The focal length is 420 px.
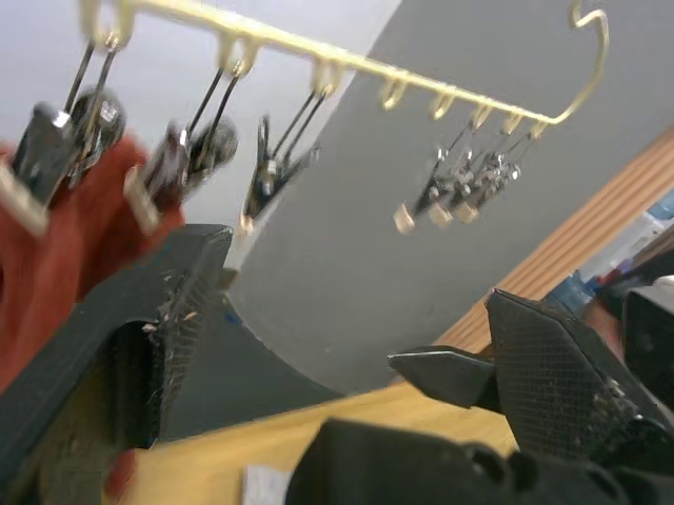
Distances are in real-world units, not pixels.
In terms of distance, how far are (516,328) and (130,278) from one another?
0.08 m

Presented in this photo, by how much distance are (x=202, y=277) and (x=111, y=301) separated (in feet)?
0.06

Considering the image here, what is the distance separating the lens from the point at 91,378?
0.194 ft

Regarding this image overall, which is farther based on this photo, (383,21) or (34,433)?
(383,21)

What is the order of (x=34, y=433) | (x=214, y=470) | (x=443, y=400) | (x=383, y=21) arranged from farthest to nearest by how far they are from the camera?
(x=383, y=21), (x=214, y=470), (x=443, y=400), (x=34, y=433)

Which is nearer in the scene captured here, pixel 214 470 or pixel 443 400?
pixel 443 400

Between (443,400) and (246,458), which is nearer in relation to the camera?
(443,400)

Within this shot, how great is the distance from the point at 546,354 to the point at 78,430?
3.27 inches

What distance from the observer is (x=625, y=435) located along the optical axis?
6.4 cm

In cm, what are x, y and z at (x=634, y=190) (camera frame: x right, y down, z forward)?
(55.1, -11.4, 75.2)

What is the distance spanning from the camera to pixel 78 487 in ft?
0.21

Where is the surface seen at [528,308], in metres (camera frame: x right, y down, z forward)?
(0.043, 0.013, 0.093)

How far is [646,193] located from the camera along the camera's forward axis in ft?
2.42

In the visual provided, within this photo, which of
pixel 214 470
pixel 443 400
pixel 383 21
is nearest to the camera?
pixel 443 400

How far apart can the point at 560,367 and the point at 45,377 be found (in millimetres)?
86

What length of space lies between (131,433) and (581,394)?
0.08 m

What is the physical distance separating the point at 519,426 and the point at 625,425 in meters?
0.03

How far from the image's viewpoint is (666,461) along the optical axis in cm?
6.2

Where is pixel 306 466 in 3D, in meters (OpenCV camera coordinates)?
(-0.004, 0.029, 0.056)

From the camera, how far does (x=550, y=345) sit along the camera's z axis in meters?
0.08

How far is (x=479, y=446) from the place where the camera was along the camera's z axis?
57 mm

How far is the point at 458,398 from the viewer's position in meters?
0.19

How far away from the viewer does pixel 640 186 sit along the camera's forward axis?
0.74 meters
